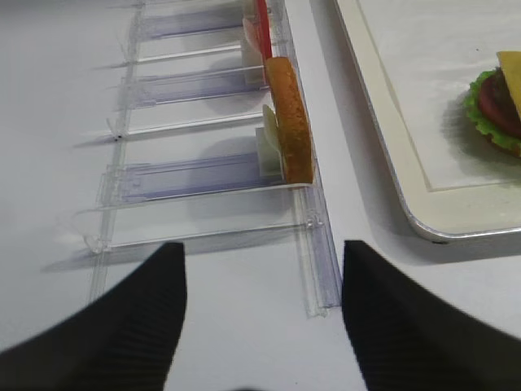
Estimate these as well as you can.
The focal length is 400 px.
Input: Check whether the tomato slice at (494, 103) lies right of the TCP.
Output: Yes
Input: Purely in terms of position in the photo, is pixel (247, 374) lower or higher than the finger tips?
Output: Lower
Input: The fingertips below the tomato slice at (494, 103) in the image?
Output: Yes
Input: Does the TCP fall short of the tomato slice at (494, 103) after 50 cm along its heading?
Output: No
